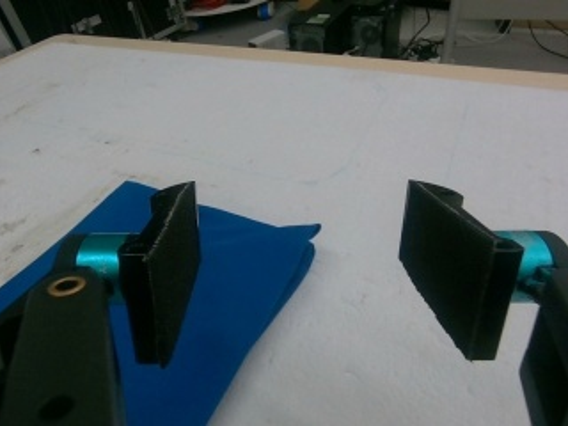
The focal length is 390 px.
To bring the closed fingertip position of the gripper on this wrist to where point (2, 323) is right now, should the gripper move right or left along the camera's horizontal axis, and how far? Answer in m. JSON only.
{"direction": "left", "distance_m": 0.053}

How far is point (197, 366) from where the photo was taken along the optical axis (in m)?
0.188

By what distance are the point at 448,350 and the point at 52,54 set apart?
690 mm

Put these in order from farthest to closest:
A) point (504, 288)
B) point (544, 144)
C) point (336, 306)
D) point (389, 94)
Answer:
point (389, 94), point (544, 144), point (336, 306), point (504, 288)

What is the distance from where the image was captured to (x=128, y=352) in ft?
0.645

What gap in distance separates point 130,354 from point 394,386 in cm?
13.2

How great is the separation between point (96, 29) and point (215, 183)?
1825 mm

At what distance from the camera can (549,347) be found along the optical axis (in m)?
0.067

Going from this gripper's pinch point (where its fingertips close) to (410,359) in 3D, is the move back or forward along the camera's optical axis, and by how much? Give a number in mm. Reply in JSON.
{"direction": "forward", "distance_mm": 76}

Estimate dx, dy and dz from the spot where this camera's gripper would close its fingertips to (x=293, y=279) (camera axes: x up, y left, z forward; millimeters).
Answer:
(-32, -3, 112)

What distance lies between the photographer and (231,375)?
7.23 inches

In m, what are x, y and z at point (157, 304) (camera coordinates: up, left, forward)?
(-0.018, 0.025, 0.076)

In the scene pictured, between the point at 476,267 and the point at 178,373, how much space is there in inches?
6.19

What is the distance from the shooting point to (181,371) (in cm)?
18.7

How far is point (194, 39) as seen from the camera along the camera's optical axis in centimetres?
240.9

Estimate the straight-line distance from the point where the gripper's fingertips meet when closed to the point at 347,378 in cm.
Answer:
10.6

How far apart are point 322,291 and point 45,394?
7.25 inches

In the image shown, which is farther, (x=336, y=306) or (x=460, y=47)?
(x=460, y=47)

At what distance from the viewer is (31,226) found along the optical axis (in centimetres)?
28.7

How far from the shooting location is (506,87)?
1.201 ft

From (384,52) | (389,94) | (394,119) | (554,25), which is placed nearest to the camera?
(394,119)

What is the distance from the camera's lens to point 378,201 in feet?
0.891

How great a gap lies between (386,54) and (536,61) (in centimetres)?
71.3

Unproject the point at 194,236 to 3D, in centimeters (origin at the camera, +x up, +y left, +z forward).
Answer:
(-0.7, 2.5, 10.5)

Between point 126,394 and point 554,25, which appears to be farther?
point 554,25

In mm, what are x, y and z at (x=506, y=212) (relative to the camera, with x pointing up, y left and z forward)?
(1, -142, 253)
